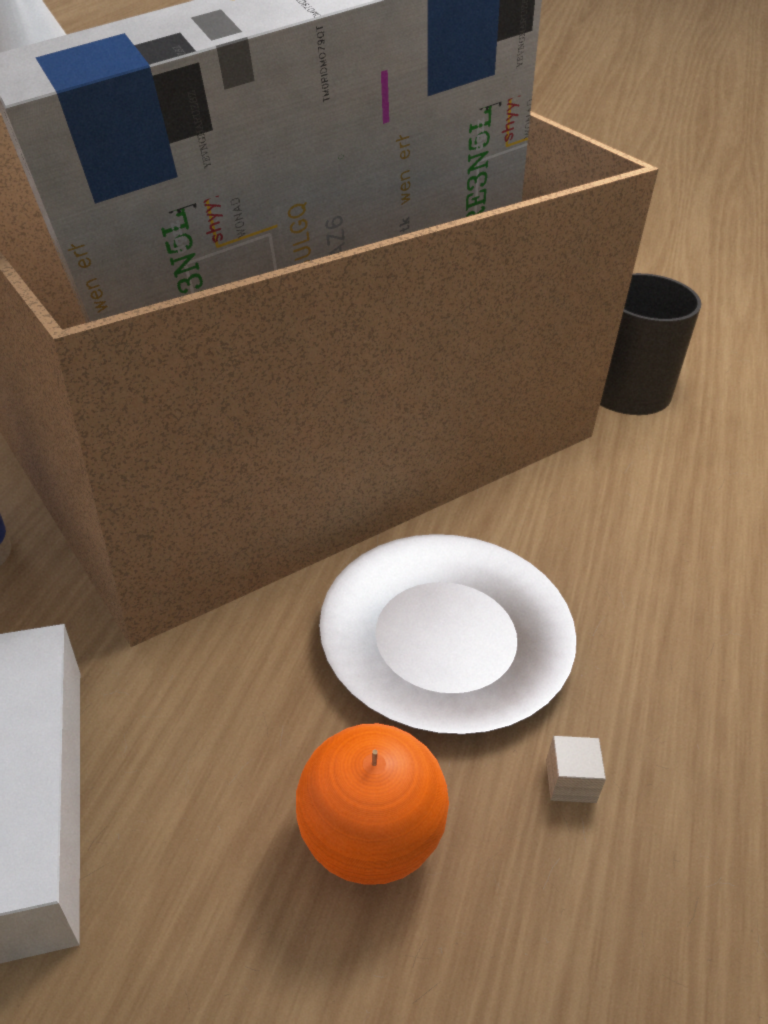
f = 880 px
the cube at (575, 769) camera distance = 46.4 cm
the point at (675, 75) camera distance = 146.1 cm
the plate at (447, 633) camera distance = 55.6 cm
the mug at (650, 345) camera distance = 69.8 cm
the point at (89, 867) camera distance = 44.1 cm
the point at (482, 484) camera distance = 66.7 cm
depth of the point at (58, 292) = 69.4 cm
